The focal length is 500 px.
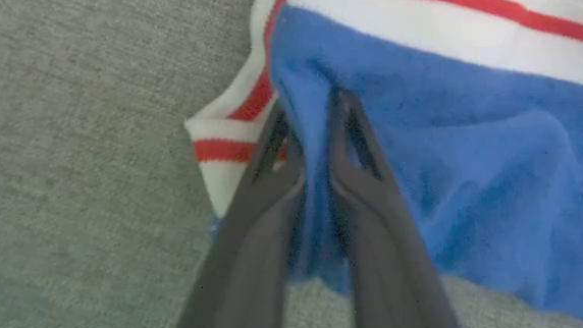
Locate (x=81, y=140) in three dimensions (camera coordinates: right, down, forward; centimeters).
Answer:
(-4.6, -0.5, 11.0)

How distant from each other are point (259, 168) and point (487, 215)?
6.2 centimetres

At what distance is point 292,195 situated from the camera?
0.079 meters

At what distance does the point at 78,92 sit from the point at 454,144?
0.274 feet

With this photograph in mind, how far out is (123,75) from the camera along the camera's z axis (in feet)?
0.364

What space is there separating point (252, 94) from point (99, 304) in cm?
5.5

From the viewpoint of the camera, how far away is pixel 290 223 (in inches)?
3.06

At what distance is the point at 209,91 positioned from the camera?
0.377 ft

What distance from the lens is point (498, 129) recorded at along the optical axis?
0.114 metres

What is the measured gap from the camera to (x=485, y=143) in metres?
0.113

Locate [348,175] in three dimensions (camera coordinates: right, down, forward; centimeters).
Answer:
(0.9, 0.2, 8.1)

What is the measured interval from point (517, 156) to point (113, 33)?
0.323 feet

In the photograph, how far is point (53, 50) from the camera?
10.8 centimetres

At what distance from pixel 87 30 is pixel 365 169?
70 millimetres

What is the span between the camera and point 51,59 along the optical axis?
0.354 feet

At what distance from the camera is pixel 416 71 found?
0.105m

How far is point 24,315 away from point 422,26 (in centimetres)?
10.3

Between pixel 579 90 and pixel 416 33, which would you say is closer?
pixel 416 33

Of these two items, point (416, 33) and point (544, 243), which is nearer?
point (416, 33)

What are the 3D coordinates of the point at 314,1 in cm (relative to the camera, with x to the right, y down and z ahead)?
(0.4, -3.2, 9.5)
